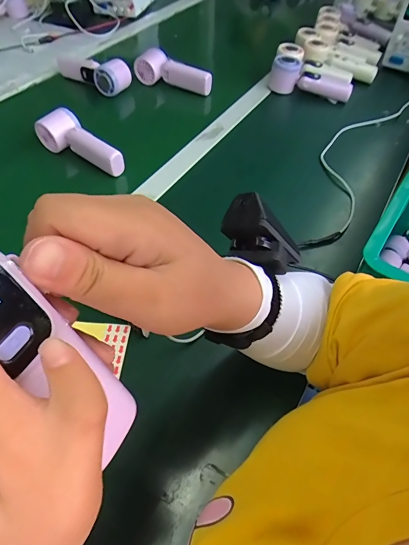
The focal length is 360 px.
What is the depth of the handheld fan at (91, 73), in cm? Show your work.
Endpoints: (59, 72), (132, 75)
Actual size ≈ 15.2 cm
Size in the image = √((132 - 59)² + (75 - 72)²) = 73 px
Depth = focal length × actual size / size in the image = 360 × 15.2 / 73 = 75.0 cm
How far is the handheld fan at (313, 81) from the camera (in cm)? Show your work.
Endpoints: (270, 72), (352, 90)
Actual size ≈ 18.1 cm
Size in the image = √((352 - 270)² + (90 - 72)²) = 84 px
Depth = focal length × actual size / size in the image = 360 × 18.1 / 84 = 77.6 cm
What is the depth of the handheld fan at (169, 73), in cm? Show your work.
Endpoints: (133, 63), (212, 77)
Actual size ≈ 17.0 cm
Size in the image = √((212 - 133)² + (77 - 63)²) = 80 px
Depth = focal length × actual size / size in the image = 360 × 17.0 / 80 = 76.5 cm
